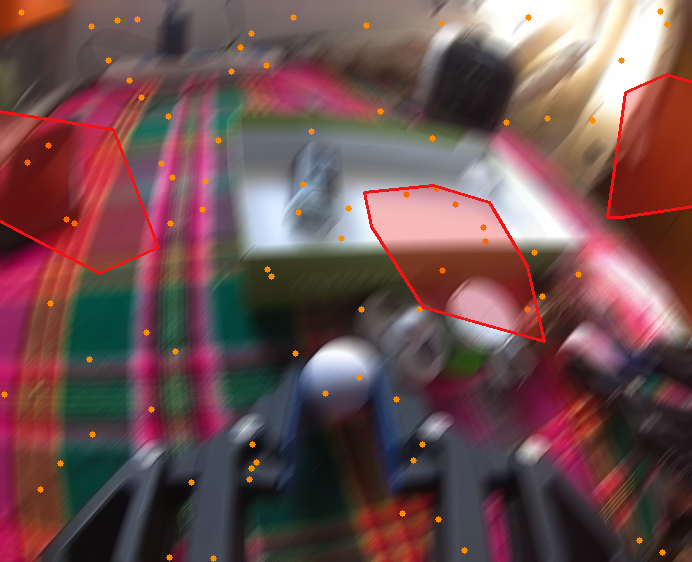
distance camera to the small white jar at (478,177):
9.8 in
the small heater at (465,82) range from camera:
12.4 in
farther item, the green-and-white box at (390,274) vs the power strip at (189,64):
the power strip
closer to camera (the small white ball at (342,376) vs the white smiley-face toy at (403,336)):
the small white ball
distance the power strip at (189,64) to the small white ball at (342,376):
17.4 in
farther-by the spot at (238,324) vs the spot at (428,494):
2.8 in
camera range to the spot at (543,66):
17.8 in
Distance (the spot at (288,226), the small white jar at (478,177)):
6.7 in
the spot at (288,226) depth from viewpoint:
7.1 in
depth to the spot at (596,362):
5.6 in
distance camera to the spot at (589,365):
5.6 in
